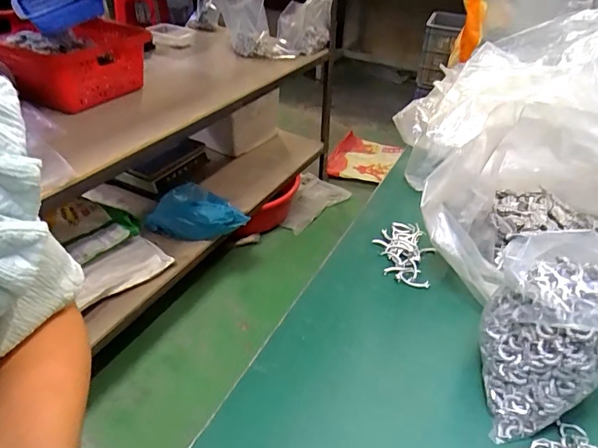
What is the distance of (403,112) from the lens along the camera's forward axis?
25.91 inches

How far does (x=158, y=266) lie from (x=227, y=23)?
962mm

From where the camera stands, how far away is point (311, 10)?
160.3 cm

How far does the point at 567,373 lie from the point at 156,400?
1053mm

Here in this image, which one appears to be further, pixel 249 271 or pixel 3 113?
pixel 249 271

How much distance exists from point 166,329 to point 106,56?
808 millimetres

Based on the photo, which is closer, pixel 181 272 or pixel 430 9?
pixel 181 272

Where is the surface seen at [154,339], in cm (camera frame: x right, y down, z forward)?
(-40.2, 32.1, 123.4)

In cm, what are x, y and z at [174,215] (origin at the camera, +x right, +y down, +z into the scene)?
(-36.0, -2.4, 128.3)

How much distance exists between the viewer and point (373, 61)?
2.772m

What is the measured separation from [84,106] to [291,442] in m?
1.085

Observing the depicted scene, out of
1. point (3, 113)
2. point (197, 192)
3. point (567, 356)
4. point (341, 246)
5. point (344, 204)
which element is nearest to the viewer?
point (3, 113)

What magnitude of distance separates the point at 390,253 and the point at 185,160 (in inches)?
45.74

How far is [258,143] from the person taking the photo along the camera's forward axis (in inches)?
68.07

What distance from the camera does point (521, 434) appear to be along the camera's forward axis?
12.88 inches

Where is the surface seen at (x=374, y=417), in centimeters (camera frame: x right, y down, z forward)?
(5.8, 14.9, 33.9)

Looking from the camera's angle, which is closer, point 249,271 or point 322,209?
point 249,271

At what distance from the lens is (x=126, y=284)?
3.731ft

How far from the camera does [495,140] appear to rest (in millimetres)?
375

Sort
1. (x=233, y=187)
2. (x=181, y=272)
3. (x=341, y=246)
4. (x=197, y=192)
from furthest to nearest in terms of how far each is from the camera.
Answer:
1. (x=233, y=187)
2. (x=197, y=192)
3. (x=181, y=272)
4. (x=341, y=246)

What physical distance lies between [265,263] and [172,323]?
0.387 meters

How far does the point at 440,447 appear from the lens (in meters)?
0.320

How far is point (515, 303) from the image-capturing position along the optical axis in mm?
334
